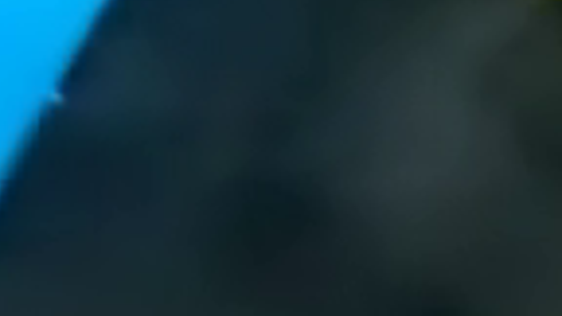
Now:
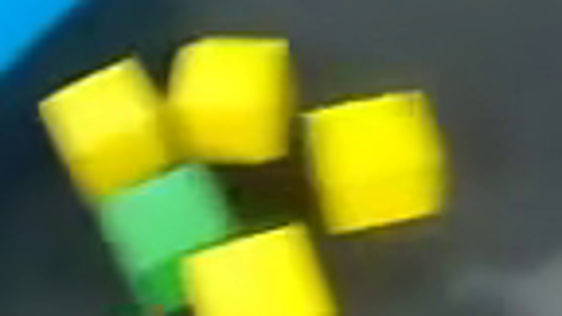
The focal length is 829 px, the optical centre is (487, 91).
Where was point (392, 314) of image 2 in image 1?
out of view
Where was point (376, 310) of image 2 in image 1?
out of view
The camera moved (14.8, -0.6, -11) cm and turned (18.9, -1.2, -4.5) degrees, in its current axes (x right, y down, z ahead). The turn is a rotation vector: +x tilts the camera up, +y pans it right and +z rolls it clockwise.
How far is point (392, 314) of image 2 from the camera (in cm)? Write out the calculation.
In image 1: out of view, so can't triangulate
Depth by eye ≈ 24.1 cm
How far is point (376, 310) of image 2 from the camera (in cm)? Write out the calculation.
In image 1: out of view, so can't triangulate
Depth by eye ≈ 24.2 cm
